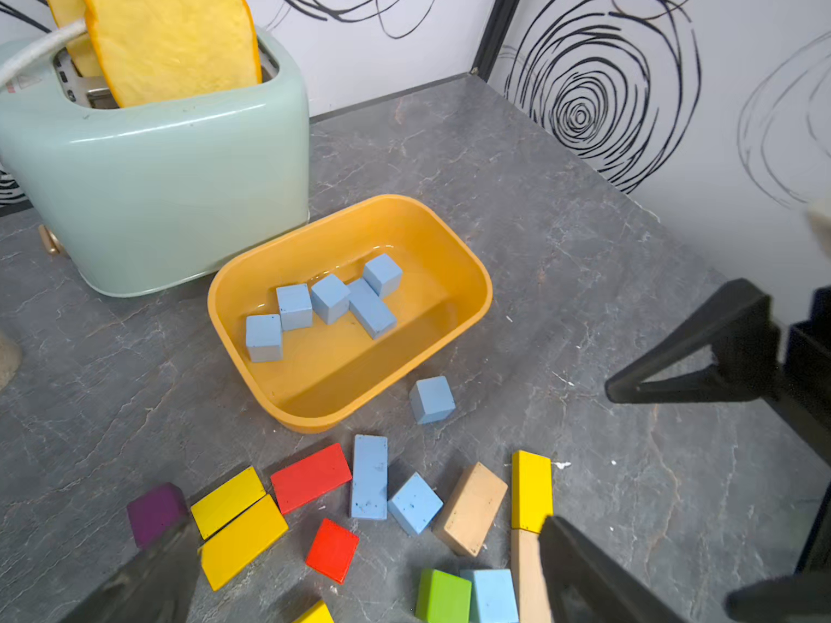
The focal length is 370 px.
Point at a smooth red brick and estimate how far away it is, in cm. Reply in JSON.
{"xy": [312, 475], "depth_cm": 29.2}
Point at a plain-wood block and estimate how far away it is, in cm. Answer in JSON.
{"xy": [471, 508], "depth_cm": 28.5}
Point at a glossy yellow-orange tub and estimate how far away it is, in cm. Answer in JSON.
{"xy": [335, 374], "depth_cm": 35.0}
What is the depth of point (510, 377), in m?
0.38
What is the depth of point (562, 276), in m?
0.47
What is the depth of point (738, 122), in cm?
49.0
